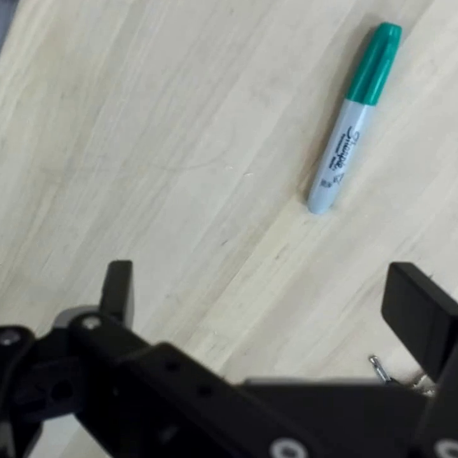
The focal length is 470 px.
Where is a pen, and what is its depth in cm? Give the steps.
Position in the image: (381, 51)
Edges: (312, 212), (393, 24)
Apparent size = sqrt((393 - 312)**2 + (212 - 24)**2) = 205 px
True size ~ 13.4 cm
Depth = focal length * true size / apparent size = 470 * 13.4 / 205 = 30.7 cm
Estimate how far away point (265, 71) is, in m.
0.320
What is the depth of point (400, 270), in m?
0.150
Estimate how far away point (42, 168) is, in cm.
35.6
